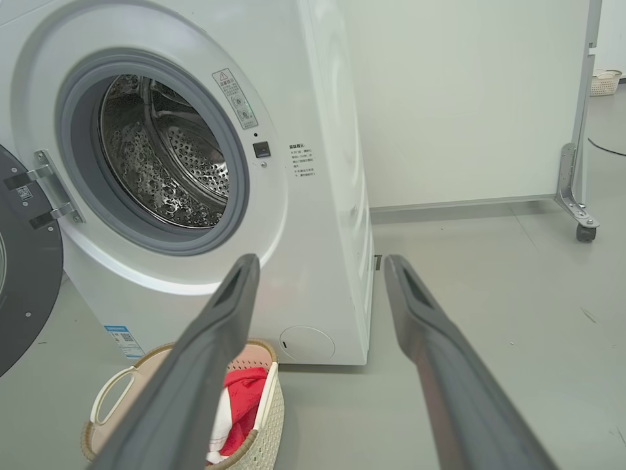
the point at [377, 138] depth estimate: 989 millimeters.
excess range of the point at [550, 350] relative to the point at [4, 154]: 117 millimeters.
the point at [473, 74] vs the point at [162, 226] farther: The point at [473, 74].
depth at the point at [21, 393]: 757 millimeters.
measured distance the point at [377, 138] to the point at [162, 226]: 672 millimeters.
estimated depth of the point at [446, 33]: 819 millimeters.
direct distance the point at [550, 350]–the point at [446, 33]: 767 millimeters.
